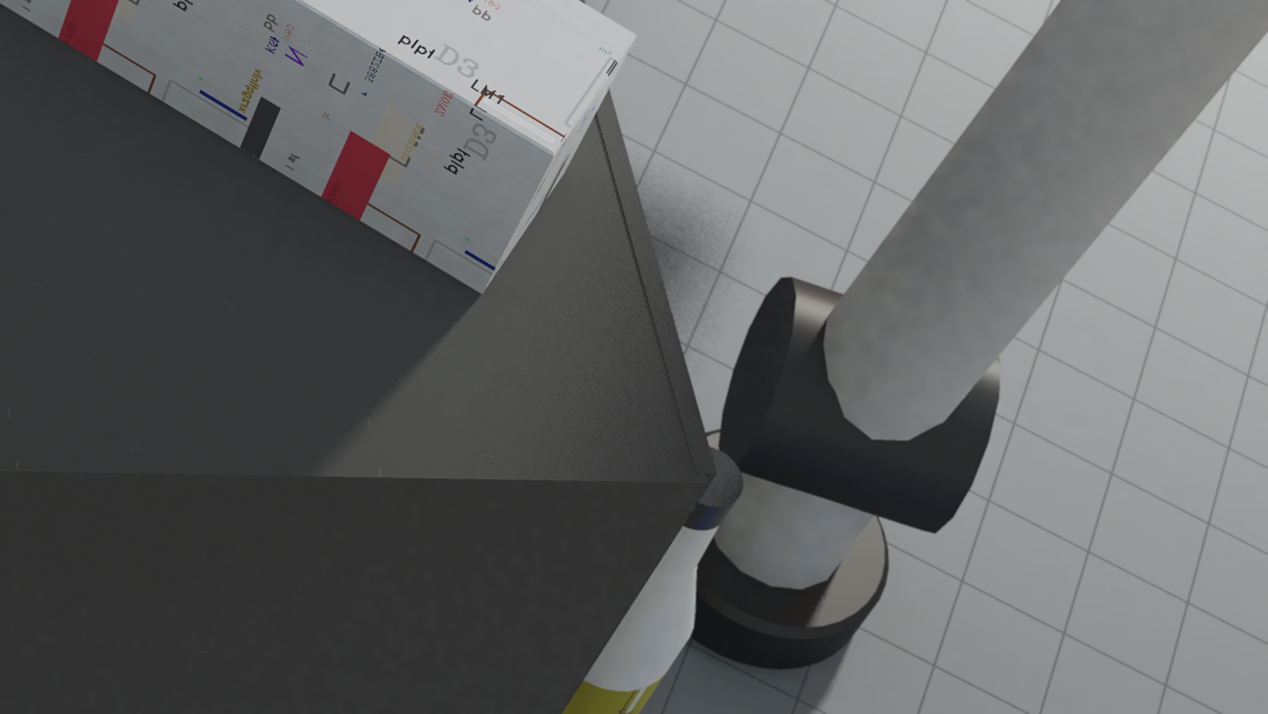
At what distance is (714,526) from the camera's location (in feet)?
4.51

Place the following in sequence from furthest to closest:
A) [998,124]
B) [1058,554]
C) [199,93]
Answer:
[1058,554], [998,124], [199,93]

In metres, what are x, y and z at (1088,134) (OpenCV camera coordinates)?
(0.175, -0.086, 1.325)

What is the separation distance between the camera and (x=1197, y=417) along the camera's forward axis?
1.82 m

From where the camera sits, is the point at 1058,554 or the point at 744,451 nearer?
the point at 744,451

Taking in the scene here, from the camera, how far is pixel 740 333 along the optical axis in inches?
68.64

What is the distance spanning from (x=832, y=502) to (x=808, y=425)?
0.198ft

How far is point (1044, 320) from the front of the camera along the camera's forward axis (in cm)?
182.8

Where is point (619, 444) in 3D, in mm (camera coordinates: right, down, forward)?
(-5, 28, 1111)

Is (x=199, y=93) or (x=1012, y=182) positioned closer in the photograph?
(x=199, y=93)

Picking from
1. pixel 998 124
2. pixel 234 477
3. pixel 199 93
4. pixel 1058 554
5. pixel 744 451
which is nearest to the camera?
pixel 234 477

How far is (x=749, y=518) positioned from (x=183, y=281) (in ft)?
1.78

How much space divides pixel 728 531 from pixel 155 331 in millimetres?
567

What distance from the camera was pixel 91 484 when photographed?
103.6 centimetres

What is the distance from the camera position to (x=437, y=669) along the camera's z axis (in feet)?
3.86

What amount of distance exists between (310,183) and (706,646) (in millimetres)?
538

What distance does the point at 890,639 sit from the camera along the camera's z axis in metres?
1.66

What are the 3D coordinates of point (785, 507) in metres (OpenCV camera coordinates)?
(0.069, 0.069, 1.564)

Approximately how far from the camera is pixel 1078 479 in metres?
1.77

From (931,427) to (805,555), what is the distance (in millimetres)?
108

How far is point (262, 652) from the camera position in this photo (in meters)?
1.14

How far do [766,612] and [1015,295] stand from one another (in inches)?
9.79
